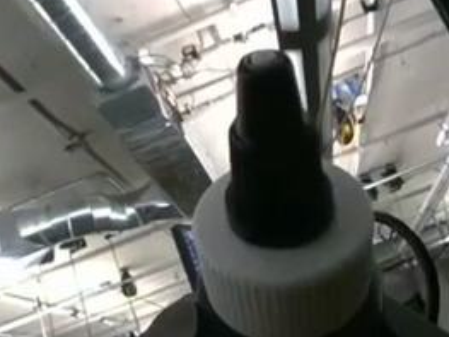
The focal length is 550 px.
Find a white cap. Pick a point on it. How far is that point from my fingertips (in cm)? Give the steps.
Where the fingertips would meet: pixel (288, 312), depth ≈ 11.0 cm
White cap: pixel (287, 295), depth ≈ 7.7 cm
Ahead = object depth - fingertip depth = 7.7 - 11.0 = -3.3 cm
Right of the fingertips ≈ -0.3 cm
Down from the fingertips ≈ -0.8 cm
Straight-line distance = √(ahead² + right² + down²) = √((-3.3)² + (-0.3)² + (-0.8)²) = 3.4 cm
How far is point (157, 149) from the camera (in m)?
3.288
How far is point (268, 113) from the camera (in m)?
0.074
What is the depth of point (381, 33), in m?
3.478
